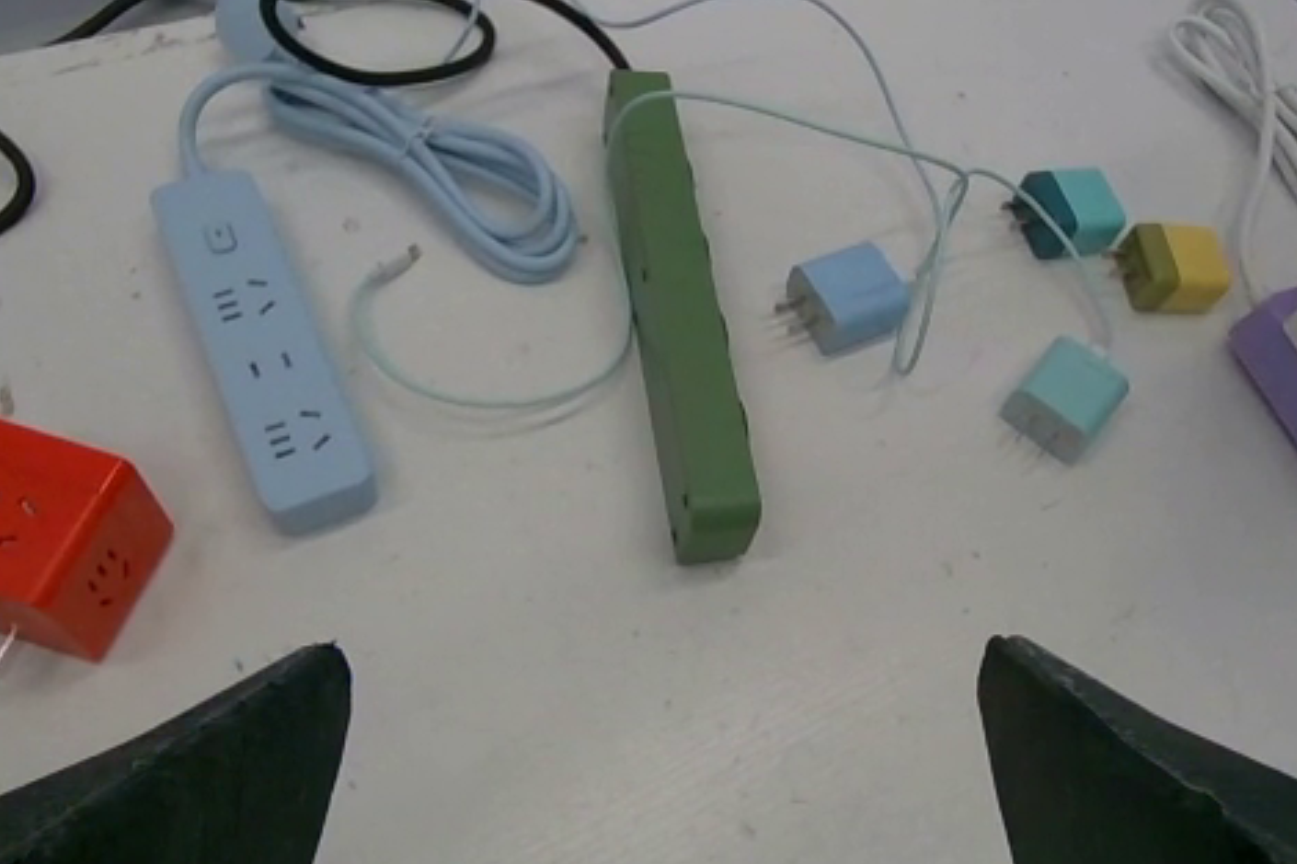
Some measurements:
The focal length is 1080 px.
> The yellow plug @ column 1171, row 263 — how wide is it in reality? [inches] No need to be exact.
2 inches
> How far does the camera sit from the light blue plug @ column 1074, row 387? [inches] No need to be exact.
19 inches
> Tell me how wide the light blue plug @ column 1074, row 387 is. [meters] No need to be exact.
0.04 meters
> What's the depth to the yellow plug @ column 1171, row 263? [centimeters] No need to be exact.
54 centimeters
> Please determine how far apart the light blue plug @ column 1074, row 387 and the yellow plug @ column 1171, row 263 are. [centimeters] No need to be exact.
11 centimeters
